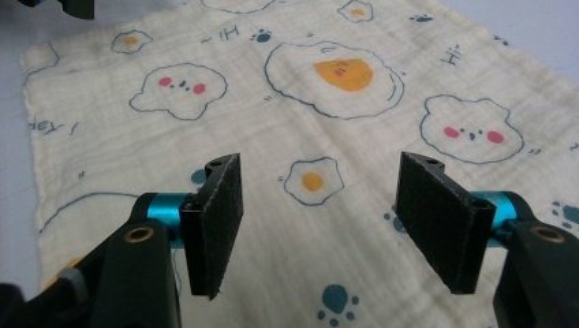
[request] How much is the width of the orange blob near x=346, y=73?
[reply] 35 millimeters
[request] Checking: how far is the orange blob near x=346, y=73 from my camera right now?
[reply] 195 millimeters or so.
